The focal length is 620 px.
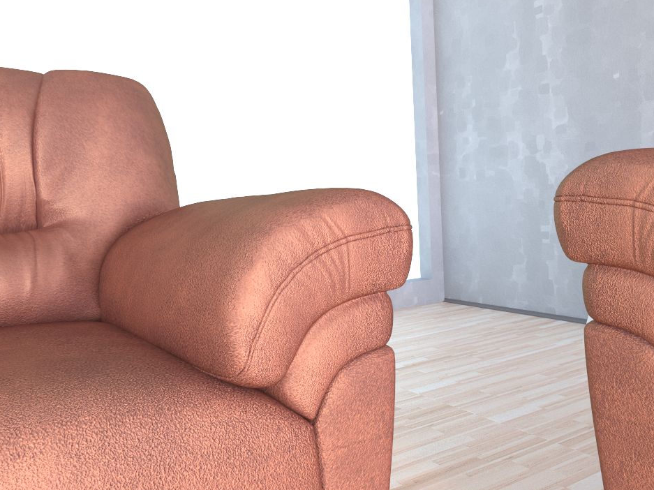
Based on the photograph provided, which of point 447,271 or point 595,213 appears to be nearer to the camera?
point 595,213

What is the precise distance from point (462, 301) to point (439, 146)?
876 mm

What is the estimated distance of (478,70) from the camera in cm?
319

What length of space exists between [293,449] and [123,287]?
0.46m

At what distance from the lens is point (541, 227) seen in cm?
294

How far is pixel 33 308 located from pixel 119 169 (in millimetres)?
337

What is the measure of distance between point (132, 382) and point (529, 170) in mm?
2634

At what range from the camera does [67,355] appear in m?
0.79

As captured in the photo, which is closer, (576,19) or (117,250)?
(117,250)

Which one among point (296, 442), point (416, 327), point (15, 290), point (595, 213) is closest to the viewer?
point (296, 442)

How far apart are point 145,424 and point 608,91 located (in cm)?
254

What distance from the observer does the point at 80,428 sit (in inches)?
23.6

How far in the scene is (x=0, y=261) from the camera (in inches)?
39.3

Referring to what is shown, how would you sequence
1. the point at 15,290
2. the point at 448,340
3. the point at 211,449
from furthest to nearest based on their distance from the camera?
the point at 448,340
the point at 15,290
the point at 211,449

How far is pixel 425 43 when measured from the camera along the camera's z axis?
3.41 metres

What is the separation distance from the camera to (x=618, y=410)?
761 millimetres

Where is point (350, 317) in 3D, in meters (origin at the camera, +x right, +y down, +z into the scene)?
(0.03, 0.09, 0.76)

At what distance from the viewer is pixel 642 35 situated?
2454 millimetres

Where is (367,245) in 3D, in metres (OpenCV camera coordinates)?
(0.05, 0.00, 0.76)

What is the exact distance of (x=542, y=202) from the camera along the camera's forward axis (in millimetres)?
2924

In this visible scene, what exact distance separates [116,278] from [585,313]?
7.58 feet

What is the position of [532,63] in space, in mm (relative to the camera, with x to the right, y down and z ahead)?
(971, -857, 2911)

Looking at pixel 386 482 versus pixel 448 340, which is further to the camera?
pixel 448 340
